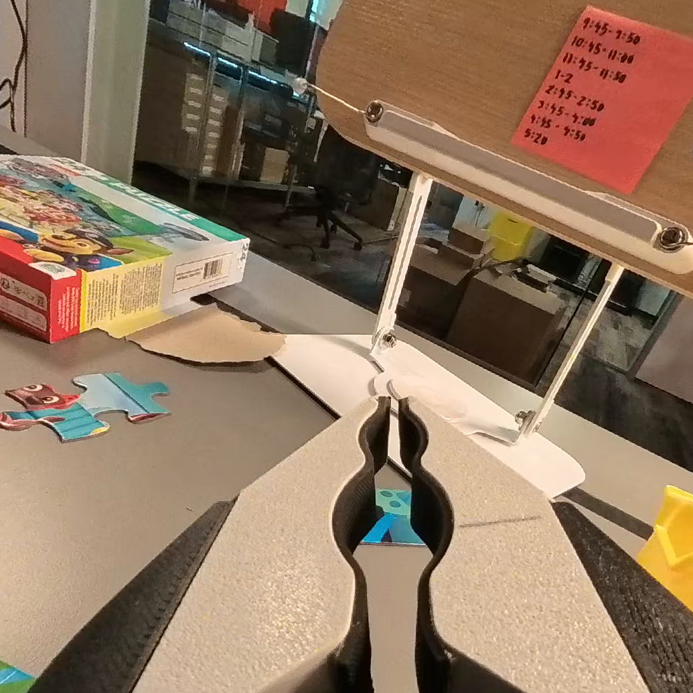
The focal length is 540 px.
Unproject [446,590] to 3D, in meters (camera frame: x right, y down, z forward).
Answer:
(0.015, 0.036, 0.072)

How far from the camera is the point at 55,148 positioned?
3.492 metres

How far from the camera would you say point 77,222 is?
39.6 cm

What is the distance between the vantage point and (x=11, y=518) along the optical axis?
0.200 m

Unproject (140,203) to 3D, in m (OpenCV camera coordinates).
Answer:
(-0.161, -0.104, 0.487)

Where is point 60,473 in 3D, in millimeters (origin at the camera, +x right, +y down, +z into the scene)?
(-116, 57, 229)

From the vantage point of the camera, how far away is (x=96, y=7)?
327.2 cm

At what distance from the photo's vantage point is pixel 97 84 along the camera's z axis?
343.8 cm

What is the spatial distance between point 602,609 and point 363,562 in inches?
6.91

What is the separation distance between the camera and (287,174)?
15.518 ft

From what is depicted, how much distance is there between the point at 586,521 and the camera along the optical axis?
0.277 ft

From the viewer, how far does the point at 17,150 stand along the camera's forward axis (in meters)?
0.674

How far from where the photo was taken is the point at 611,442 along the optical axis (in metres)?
0.458
